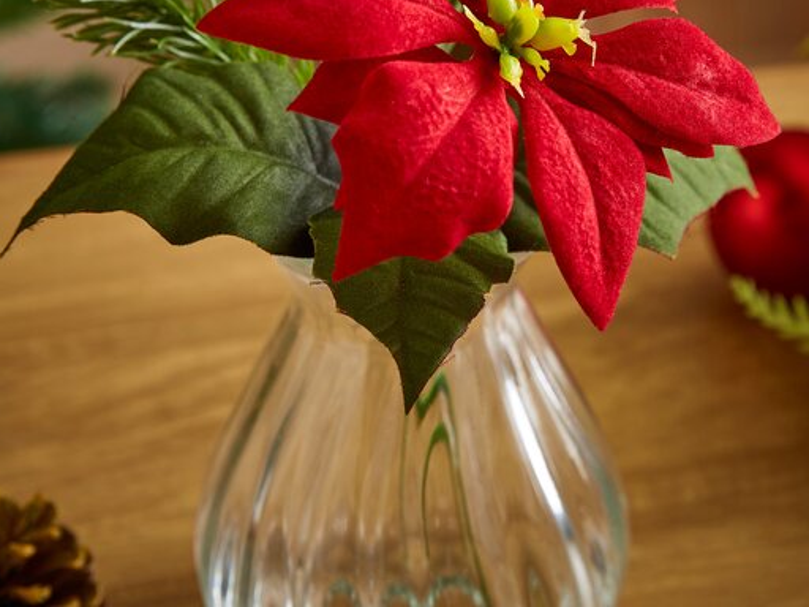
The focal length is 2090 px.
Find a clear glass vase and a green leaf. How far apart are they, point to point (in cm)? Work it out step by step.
Clear glass vase: pixel (411, 475), depth ≈ 54.6 cm
Green leaf: pixel (206, 158), depth ≈ 48.4 cm
Gap across the image ≈ 9.6 cm
Depth gap = 54.6 - 48.4 = 6.2 cm
Distance = sqrt(gap across the image^2 + depth gap^2) = sqrt(9.6^2 + 6.2^2) = 11.4 cm
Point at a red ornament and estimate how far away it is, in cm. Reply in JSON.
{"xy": [784, 220], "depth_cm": 76.5}
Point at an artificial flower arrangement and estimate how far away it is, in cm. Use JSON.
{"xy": [381, 62], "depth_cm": 44.4}
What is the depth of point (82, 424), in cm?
69.4
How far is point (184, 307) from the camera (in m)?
0.766
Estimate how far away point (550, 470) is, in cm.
56.5
